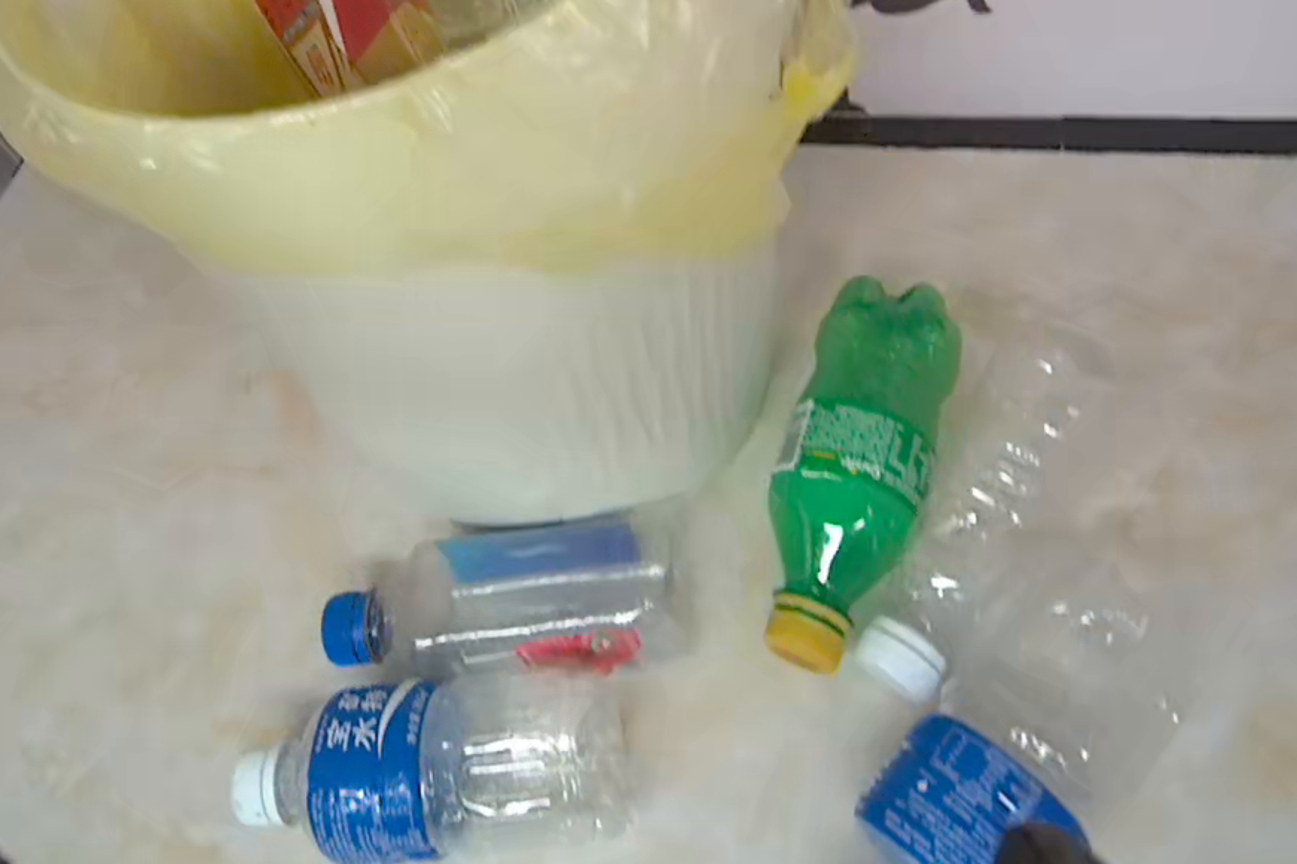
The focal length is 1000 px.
Give an estimate of the overall length of the green bottle at 854,457. Report lengths in mm. 162
What is the depth value of the green bottle at 854,457? Report lengths in mm. 408
gripper aperture needed for the green bottle at 854,457? Report lengths in mm. 60
